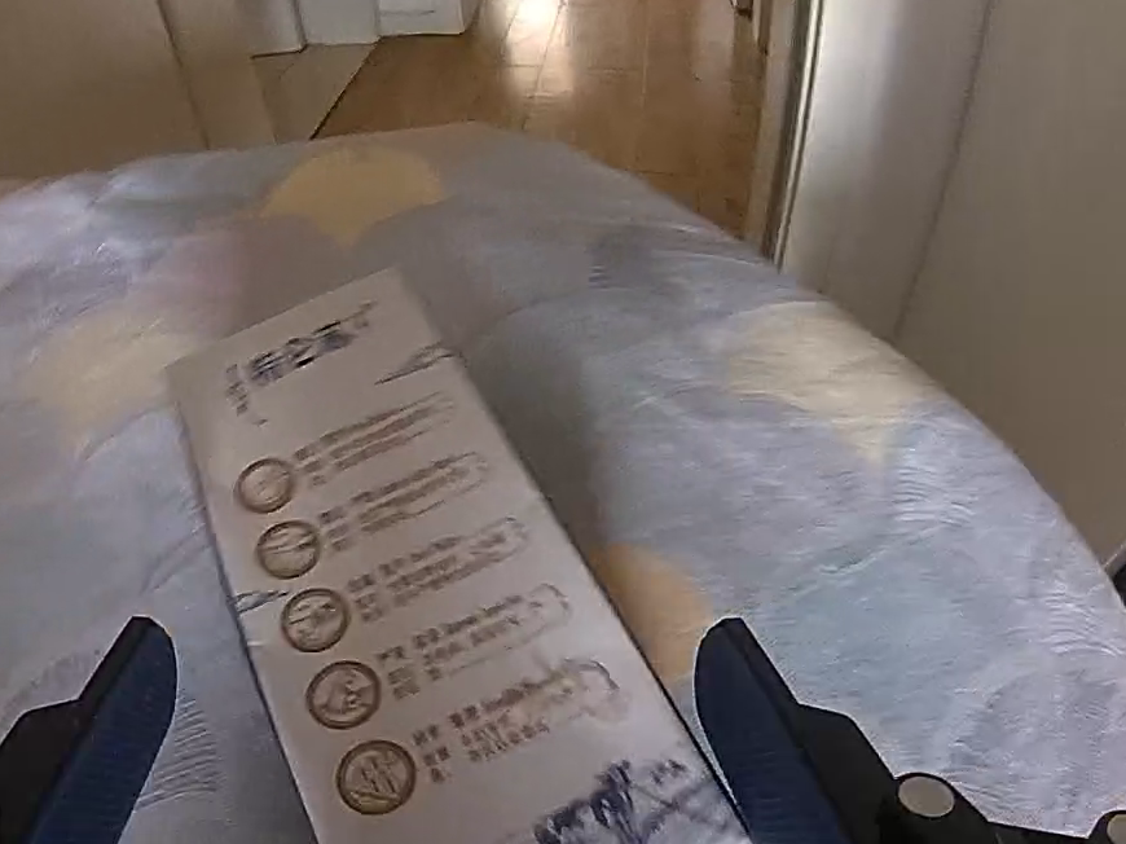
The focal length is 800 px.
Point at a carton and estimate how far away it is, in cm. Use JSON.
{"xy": [432, 615], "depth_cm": 12.1}
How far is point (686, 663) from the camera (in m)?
0.144
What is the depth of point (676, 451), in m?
0.171
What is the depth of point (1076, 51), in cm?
44.4
